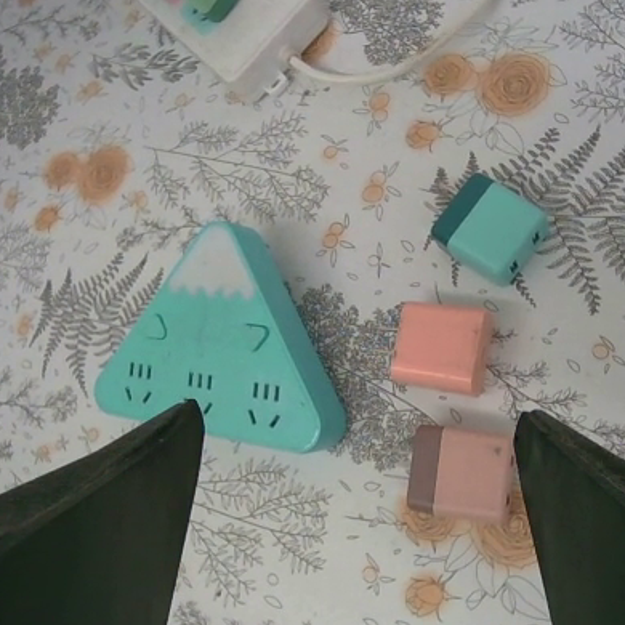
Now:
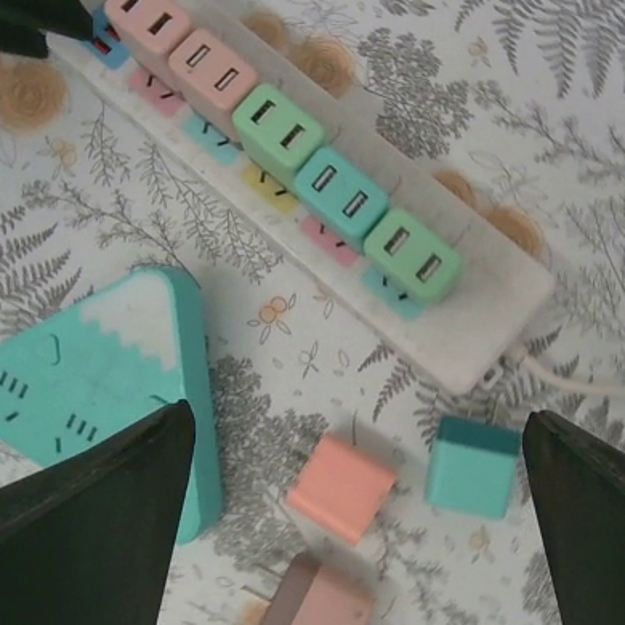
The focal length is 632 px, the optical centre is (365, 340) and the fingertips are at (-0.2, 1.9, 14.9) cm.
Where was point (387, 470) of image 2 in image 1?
[474, 308]
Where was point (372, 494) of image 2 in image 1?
[467, 333]
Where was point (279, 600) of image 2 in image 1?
[416, 469]
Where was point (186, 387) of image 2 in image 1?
[270, 305]
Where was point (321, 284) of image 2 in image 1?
[365, 193]
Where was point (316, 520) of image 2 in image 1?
[425, 383]
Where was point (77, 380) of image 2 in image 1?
[185, 342]
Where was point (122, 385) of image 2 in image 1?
[218, 328]
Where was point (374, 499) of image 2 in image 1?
[470, 336]
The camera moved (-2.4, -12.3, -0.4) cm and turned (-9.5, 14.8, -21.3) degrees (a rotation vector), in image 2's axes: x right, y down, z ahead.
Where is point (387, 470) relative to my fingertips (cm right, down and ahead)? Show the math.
In image 1: (474, 308)
Lens distortion: small
With the camera's turn undone = (474, 308) rotated by (9.5, -14.8, 21.3) degrees = (337, 216)
Disparity in y = 216 - 470 = -254 px
Pixels from centre = 216 - 340 = -124 px
Depth = (focal length * move down - pixels from centre * move ahead) / disparity = (632 * (-12.3) - (-124) * (-0.4)) / (-254) = (-7773.6 - 49.6) / (-254) = -7823.2 / (-254) = 30.8 cm
Right of the camera = (x - centre x) * depth / focal length = (387 - 365) * 30.8 / 632 = 1.1 cm
Down from the camera = (y - centre y) * depth / focal length = (470 - 340) * 30.8 / 632 = 6.3 cm
Offset = (right, down, depth) - fingertips = (1.1, 6.3, 30.8) - (-0.2, 1.9, 14.9) = (1.3, 4.4, 15.9) cm
Would the fingertips close on that exact spot? no
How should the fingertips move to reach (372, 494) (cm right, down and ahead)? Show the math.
In image 1: (467, 333)
Lens distortion: small
With the camera's turn undone = (467, 333) rotated by (9.5, -14.8, 21.3) degrees = (321, 237)
Disparity in y = 237 - 494 = -257 px
Pixels from centre = 237 - 340 = -103 px
Depth = (focal length * move down - pixels from centre * move ahead) / disparity = (632 * (-12.3) - (-103) * (-0.4)) / (-257) = (-7773.6 - 41.2) / (-257) = -7814.8 / (-257) = 30.4 cm
Right of the camera = (x - centre x) * depth / focal length = (372 - 365) * 30.4 / 632 = 0.3 cm
Down from the camera = (y - centre y) * depth / focal length = (494 - 340) * 30.4 / 632 = 7.4 cm
Offset = (right, down, depth) - fingertips = (0.3, 7.4, 30.4) - (-0.2, 1.9, 14.9) = (0.5, 5.5, 15.5) cm
Would the fingertips close on that exact spot? no
